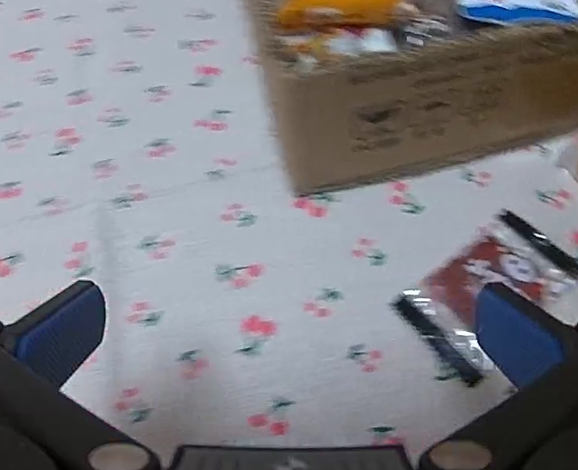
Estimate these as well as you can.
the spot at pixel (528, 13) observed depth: 0.269 m
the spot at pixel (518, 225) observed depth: 0.250 m
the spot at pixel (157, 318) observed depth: 0.237 m
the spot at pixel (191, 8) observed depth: 0.344 m
